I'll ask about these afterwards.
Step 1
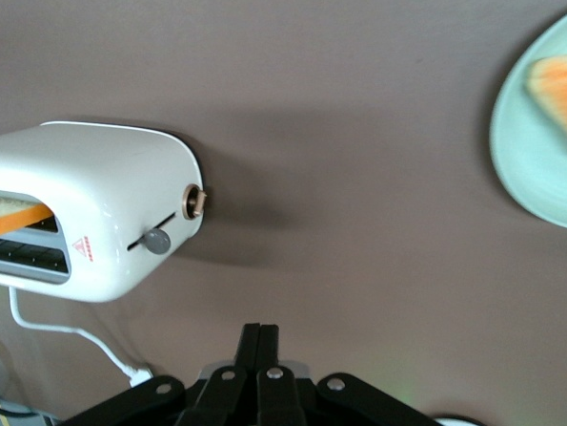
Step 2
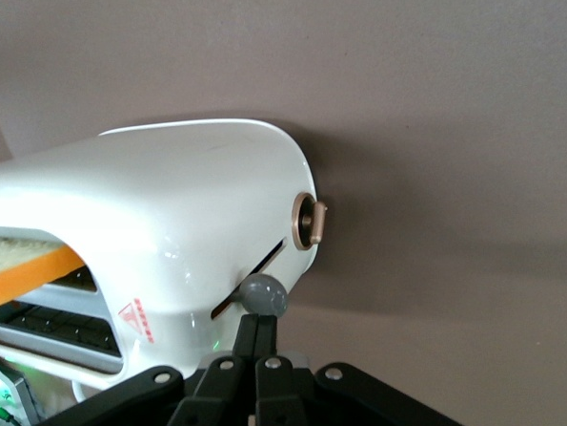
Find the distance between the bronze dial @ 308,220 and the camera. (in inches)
The camera is 9.7 inches from the bronze dial @ 308,220.
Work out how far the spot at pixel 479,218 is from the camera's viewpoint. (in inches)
Its depth is about 9.6 inches.
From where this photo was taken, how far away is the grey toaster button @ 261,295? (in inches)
6.7 inches, roughly.
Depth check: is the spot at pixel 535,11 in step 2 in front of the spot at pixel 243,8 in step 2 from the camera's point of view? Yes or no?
Yes.
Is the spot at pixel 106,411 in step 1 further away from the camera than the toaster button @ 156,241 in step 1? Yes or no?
No.
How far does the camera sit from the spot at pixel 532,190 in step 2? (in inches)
That's 8.9 inches.
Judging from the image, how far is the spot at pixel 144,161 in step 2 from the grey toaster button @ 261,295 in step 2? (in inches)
I'd say 3.6 inches.
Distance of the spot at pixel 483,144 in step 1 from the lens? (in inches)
Roughly 13.5 inches from the viewpoint.
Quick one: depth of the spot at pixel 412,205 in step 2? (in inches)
Roughly 10.2 inches.
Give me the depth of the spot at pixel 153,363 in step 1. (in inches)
23.2 inches or so.
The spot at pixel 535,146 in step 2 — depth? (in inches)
Estimated at 8.6 inches.
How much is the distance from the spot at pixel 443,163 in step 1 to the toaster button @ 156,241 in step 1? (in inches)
It comes to 11.1 inches.
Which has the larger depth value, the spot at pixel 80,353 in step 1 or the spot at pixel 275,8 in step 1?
The spot at pixel 80,353 in step 1 lies farther out.
